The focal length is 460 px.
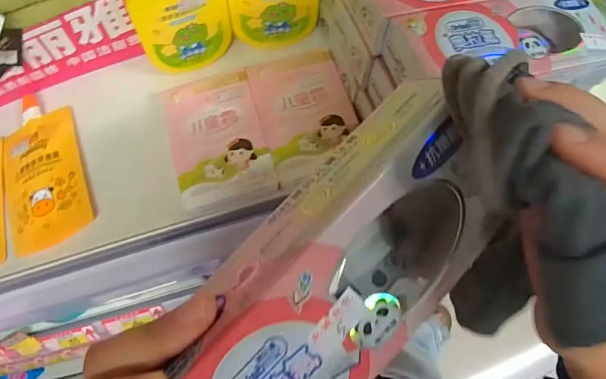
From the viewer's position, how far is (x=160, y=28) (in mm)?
295

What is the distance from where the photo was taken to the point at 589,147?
0.116 meters

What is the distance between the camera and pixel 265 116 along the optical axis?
325mm

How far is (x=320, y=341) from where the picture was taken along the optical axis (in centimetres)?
13.7

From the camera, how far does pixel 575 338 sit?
0.399 feet

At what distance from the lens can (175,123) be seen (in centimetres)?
32.5

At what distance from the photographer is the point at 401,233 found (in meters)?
0.172

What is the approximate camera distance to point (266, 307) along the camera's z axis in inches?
5.03

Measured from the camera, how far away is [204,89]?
0.334 metres
